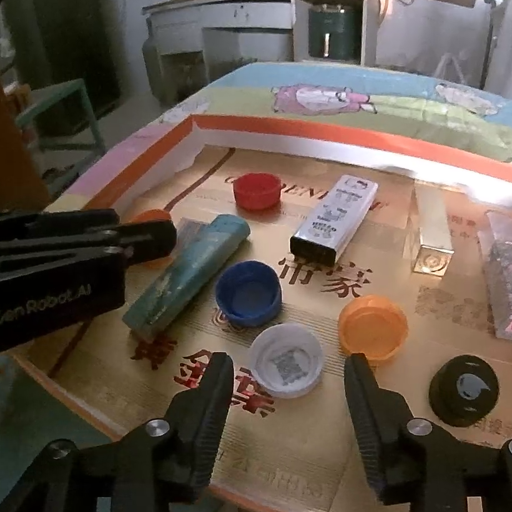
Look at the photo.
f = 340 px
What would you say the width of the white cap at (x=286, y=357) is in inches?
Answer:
1.2 in
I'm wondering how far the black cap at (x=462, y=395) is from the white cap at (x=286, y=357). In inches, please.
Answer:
3.0 in
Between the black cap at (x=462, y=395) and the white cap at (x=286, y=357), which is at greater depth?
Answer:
The white cap
